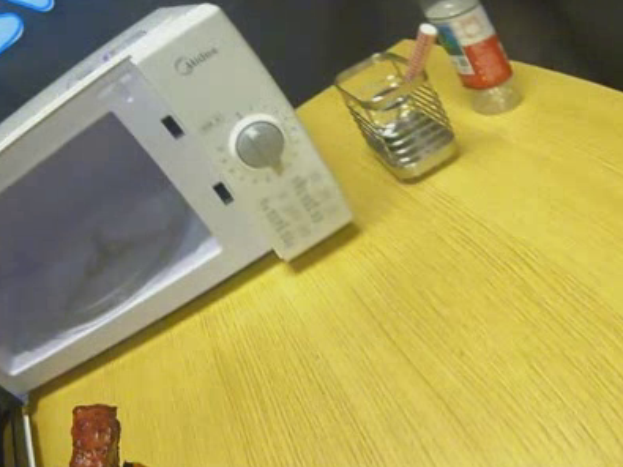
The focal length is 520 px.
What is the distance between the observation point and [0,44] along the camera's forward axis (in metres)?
0.628

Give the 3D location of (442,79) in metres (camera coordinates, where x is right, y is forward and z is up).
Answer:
(0.172, 0.588, 0.204)

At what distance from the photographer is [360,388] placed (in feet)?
1.059

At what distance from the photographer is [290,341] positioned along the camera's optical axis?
0.381 m

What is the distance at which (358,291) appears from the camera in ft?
1.292

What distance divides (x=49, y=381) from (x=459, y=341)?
0.394m

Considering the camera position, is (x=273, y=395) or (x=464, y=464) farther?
(x=273, y=395)

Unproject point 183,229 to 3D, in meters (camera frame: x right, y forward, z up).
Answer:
(-0.114, 0.453, 0.004)

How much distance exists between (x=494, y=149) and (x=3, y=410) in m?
0.506

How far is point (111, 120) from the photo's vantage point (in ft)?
1.143

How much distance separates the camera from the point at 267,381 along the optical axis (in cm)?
35.8

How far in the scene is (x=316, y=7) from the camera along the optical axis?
0.748 meters

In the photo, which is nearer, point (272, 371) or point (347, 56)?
point (272, 371)

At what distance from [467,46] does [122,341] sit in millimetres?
460

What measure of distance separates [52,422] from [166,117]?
1.078 ft

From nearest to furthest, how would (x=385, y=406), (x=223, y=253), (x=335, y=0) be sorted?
(x=385, y=406) < (x=223, y=253) < (x=335, y=0)

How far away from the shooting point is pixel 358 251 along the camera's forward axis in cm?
42.9

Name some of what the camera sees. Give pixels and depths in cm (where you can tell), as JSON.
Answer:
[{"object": "microwave", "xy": [84, 204]}, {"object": "desk", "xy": [494, 344], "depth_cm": 30.7}]
